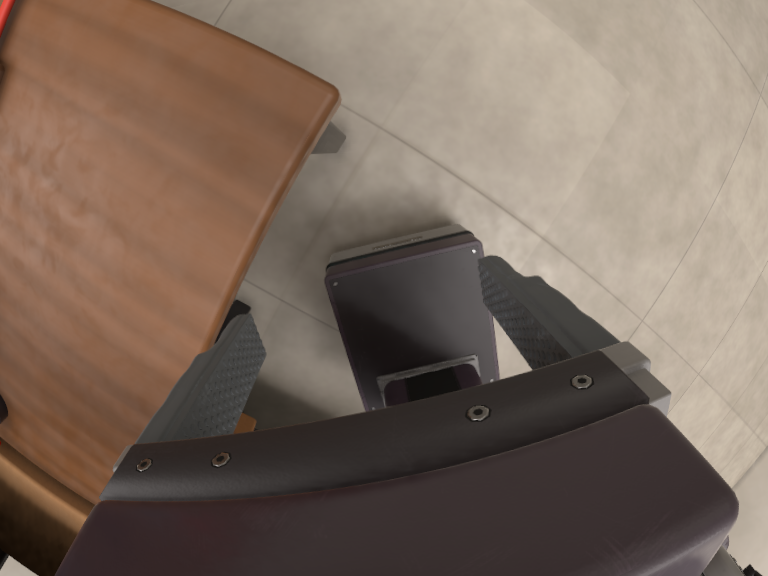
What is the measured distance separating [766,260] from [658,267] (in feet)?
2.71

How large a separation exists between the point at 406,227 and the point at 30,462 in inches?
42.71

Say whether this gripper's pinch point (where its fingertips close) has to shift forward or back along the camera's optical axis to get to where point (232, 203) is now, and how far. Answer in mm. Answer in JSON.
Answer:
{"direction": "forward", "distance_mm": 129}

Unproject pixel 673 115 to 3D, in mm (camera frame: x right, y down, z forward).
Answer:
(1033, -616, 1035)

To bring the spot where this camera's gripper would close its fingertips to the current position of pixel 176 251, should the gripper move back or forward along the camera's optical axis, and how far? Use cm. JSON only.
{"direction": "forward", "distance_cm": 13.9}

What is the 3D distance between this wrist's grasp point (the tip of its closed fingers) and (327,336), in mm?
1084

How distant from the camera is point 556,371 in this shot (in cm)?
7.1

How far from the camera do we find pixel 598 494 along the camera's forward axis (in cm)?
4.2

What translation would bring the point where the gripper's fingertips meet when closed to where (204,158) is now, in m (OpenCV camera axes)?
(-0.146, -0.121, 0.114)

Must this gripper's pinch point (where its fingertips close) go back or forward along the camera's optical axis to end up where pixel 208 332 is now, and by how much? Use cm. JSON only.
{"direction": "forward", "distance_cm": 17.0}

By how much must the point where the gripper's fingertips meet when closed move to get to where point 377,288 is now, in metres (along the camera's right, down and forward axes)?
(-0.008, -0.009, 0.756)

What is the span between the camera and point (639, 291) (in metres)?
1.26

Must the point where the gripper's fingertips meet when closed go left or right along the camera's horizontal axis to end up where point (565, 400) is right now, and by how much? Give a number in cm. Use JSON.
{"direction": "right", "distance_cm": 4.0}

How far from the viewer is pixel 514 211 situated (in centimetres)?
113.7

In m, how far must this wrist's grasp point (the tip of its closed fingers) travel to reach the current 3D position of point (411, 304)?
0.78

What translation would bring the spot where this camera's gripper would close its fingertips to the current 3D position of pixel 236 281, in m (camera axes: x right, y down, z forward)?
(-0.128, -0.016, 0.158)

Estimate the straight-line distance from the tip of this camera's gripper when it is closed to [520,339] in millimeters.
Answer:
77

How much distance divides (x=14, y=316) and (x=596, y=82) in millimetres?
1489

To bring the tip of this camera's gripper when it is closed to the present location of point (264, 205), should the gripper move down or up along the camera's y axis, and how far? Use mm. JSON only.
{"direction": "up", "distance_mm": 80}

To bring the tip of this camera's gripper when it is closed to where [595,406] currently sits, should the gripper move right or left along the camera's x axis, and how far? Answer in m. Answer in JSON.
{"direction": "right", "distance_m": 0.044}
